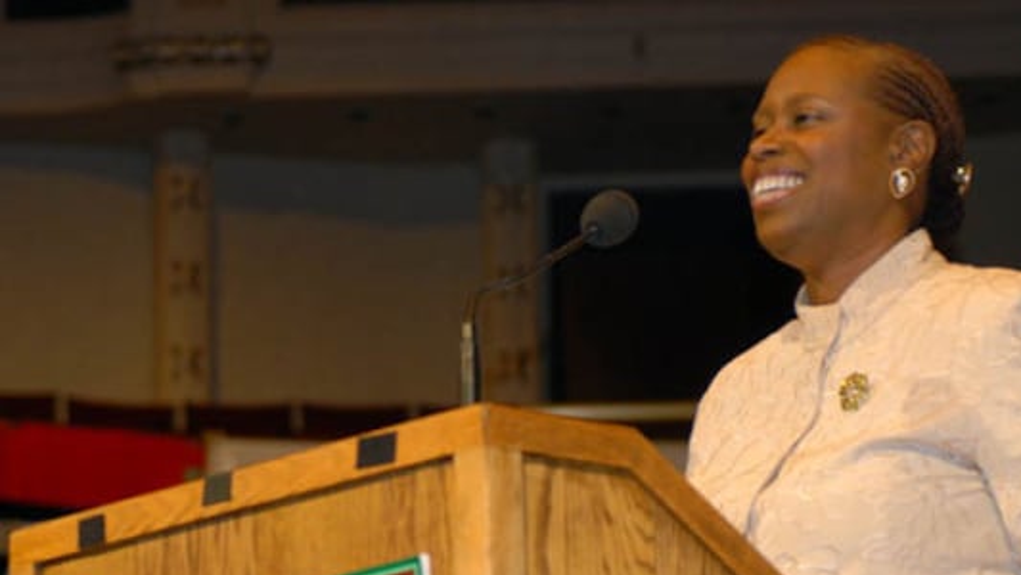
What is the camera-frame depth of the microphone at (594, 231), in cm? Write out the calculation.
Edges: (636, 200), (461, 390)
Real span across the view ≈ 22.6 cm
Span in the image = √((636 − 461)² + (390 − 200)²) = 258 px
Focal length ≈ 5760 px
Depth = focal length × real span ÷ span in the image = 5760 × 22.6 ÷ 258 = 504.6 cm
